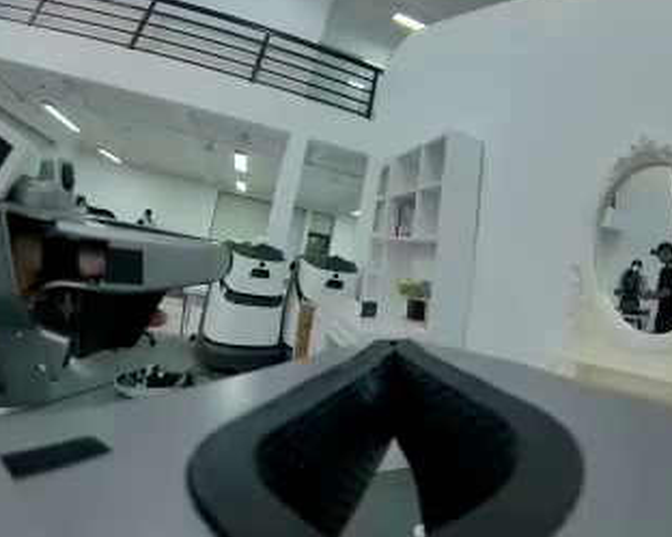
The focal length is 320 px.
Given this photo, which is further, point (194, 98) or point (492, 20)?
point (194, 98)

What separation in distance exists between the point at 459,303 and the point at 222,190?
647.7 cm

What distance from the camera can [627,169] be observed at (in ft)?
2.71

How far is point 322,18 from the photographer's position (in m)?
3.84

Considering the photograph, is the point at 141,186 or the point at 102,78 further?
the point at 141,186

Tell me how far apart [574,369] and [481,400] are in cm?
118.9

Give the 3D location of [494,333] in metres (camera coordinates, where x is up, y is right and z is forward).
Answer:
(-0.351, 0.767, 1.521)

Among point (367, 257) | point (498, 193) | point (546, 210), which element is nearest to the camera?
point (546, 210)

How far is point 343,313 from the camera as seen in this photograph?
200.6cm

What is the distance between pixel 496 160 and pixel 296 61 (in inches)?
130.00

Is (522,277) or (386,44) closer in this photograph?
(522,277)

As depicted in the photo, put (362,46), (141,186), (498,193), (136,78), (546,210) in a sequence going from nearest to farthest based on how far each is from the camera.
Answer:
(546,210) → (498,193) → (136,78) → (362,46) → (141,186)

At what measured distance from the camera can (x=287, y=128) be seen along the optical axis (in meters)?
3.58

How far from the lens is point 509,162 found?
149.9 centimetres

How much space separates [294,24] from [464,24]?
277.3 cm

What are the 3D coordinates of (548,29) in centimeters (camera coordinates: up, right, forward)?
(124.9, 113.3, 118.3)

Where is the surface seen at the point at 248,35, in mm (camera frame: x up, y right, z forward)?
(2884, -1247, 3456)

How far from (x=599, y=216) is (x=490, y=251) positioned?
2.199ft

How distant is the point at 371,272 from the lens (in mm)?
2521

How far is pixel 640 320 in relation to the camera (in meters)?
0.82

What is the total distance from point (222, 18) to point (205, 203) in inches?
170.18

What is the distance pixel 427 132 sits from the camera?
2479 mm

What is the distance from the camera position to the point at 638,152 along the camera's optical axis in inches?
30.11
